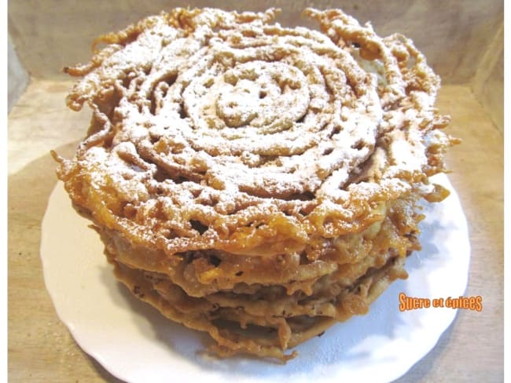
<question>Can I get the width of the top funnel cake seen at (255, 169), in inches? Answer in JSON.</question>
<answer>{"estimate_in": 7.5}</answer>
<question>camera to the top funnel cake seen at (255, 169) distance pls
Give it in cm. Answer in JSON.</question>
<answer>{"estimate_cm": 36.7}</answer>
